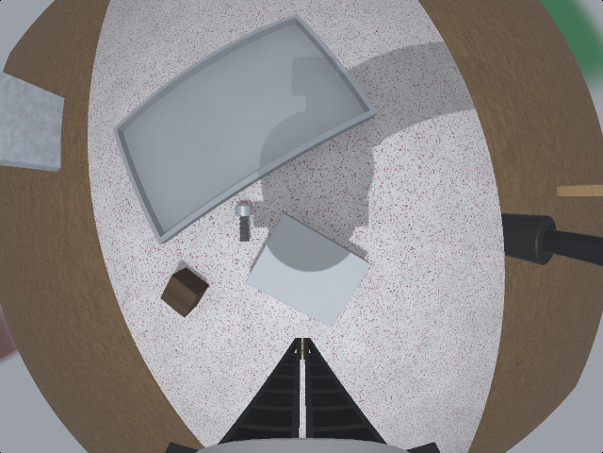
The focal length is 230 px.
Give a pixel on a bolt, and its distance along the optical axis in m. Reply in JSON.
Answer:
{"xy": [244, 226], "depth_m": 0.250}

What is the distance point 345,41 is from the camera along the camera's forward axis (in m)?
0.247

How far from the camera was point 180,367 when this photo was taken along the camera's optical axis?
27.8 cm

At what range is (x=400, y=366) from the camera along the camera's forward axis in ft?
0.921

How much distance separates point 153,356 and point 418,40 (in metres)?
0.640

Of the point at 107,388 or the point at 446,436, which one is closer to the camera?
the point at 446,436

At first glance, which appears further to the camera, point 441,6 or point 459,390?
point 441,6

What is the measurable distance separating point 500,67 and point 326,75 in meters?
1.940

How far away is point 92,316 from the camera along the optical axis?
111.2cm

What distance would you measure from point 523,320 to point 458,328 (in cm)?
184.9

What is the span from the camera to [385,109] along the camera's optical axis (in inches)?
10.03

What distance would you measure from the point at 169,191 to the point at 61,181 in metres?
1.789

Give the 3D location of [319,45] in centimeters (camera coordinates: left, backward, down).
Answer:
(-2.3, -23.4, -22.8)

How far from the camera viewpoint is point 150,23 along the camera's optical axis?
0.774 feet

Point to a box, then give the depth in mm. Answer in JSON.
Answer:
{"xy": [307, 271], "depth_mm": 239}

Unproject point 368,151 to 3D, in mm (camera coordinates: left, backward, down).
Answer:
(-79, -259, -88)

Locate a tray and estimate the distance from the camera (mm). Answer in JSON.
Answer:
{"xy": [236, 122], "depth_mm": 252}

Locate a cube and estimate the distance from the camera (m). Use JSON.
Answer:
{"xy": [184, 291], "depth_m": 0.231}

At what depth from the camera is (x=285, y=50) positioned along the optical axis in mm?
244

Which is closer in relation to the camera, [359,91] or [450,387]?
[359,91]

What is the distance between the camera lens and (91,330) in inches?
44.12
